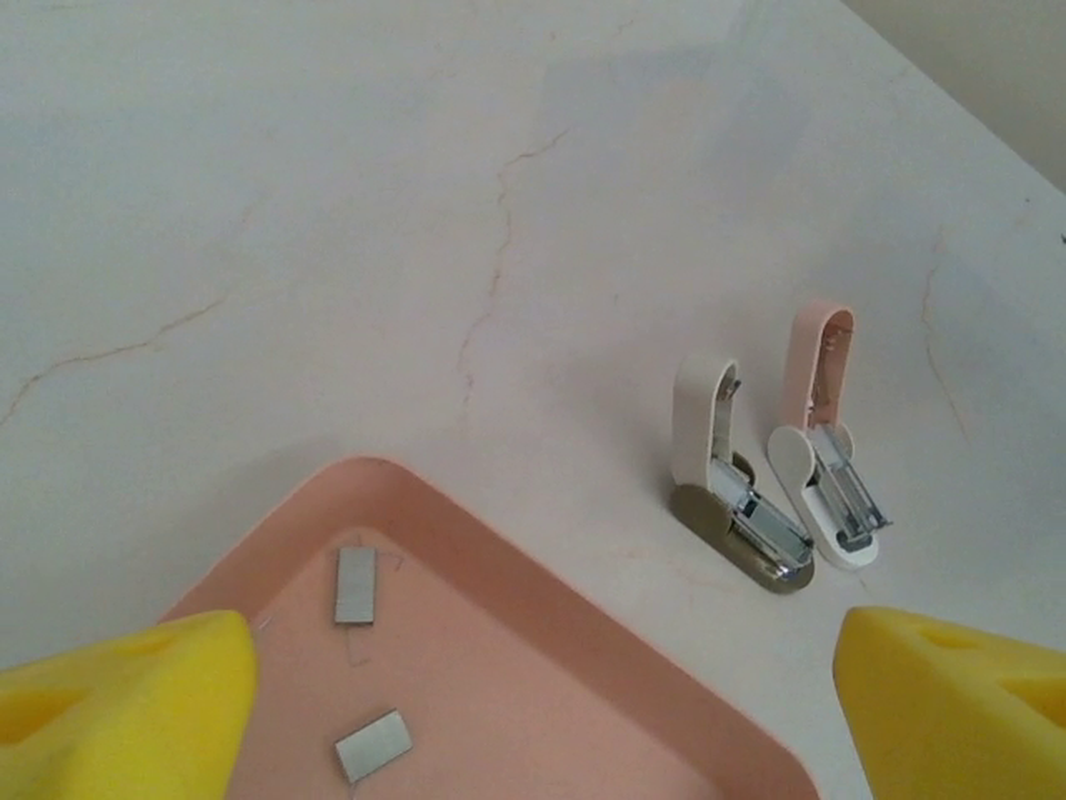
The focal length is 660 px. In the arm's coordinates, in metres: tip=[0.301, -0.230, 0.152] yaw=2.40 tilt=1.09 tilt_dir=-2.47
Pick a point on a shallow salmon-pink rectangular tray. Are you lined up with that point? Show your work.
Shallow salmon-pink rectangular tray: pixel (527, 695)
Where the gripper would land if it went straight down: (422, 758)
Offset right in the image ≈ 0.033 m
Offset up in the image ≈ 0.020 m
Image right, in the arm's axes = (cos(yaw), sin(yaw)) = (cos(2.40), sin(2.40)) = (-0.737, 0.675)
Image up, in the arm's axes = (-sin(yaw), cos(yaw)) = (-0.675, -0.737)
Move = offset right · image right + offset up · image up = 0.033 · (-0.737, 0.675) + 0.020 · (-0.675, -0.737) = (-0.038, 0.008) m
New position = tip + move = (0.301, -0.230) + (-0.038, 0.008) = (0.263, -0.222) m
Distance to move = √((-0.038)² + 0.008²) = 0.039 m
Lined up (within 0.02 m)? 0.039 ≥ 0.02, so no
